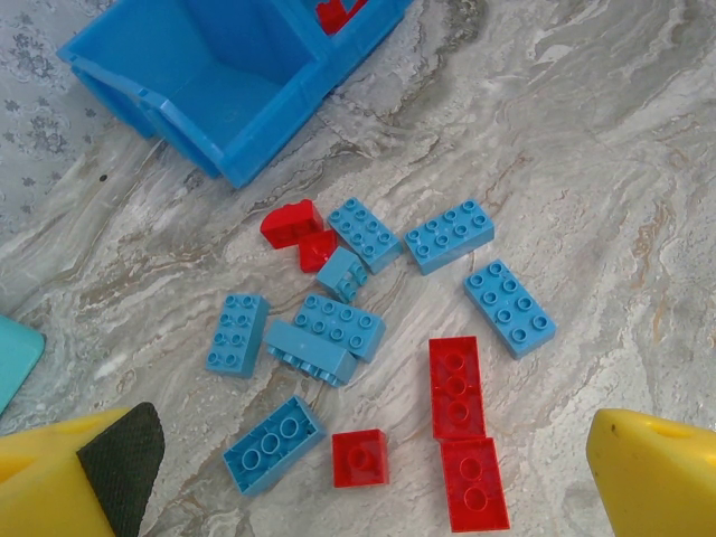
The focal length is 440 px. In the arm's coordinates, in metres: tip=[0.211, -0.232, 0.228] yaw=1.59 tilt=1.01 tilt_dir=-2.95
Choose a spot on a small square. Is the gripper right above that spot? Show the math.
Small square: at (360, 459)
Going straight down, the gripper lands at: (460, 493)
Offset right in the image ~ -0.060 m
Offset up in the image ~ 0.021 m
Image right, in the arm's axes = (cos(yaw), sin(yaw)) = (cos(1.59), sin(1.59)) = (-0.019, 1.000)
Image up, in the arm's axes = (-sin(yaw), cos(yaw)) = (-1.000, -0.019)
Move = offset right * image right + offset up * image up = -0.060 * (-0.019, 1.000) + 0.021 * (-1.000, -0.019) = (-0.020, -0.060) m
New position = tip + move = (0.211, -0.232) + (-0.020, -0.060) = (0.191, -0.292) m
Length of the move = sqrt((-0.020)**2 + (-0.060)**2) = 0.063 m
Lined up (within 0.02 m)? 0.063 >= 0.02, so no
